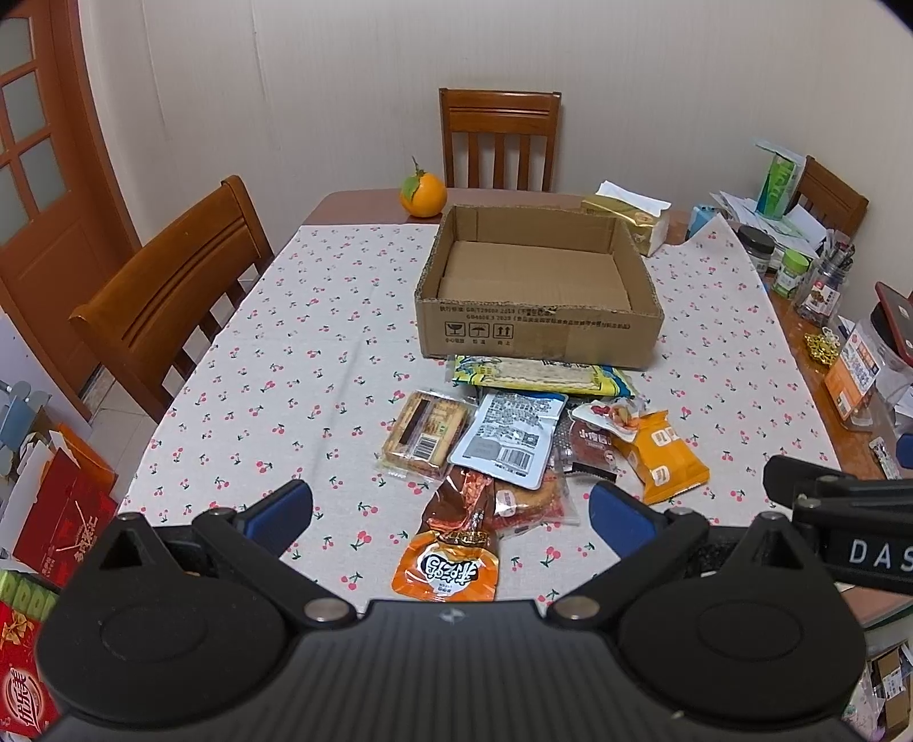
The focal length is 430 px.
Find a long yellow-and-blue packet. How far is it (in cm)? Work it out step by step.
Position in the image: (542, 379)
Edge pixels: (452, 369), (630, 384)
Span in pixels = √((630 - 452)² + (384 - 369)²) = 179 px
Real span ≈ 18.3 cm
Distance = focal length × real span / span in pixels = 430 × 18.3 / 179 = 44.0 cm
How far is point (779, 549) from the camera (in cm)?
7.0
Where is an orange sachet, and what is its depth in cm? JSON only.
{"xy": [448, 562], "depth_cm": 30.1}
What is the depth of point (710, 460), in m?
0.36
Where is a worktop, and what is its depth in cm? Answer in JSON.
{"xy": [286, 343], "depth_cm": 49.8}
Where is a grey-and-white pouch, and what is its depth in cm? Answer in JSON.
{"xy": [511, 436], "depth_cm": 35.9}
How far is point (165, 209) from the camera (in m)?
1.56
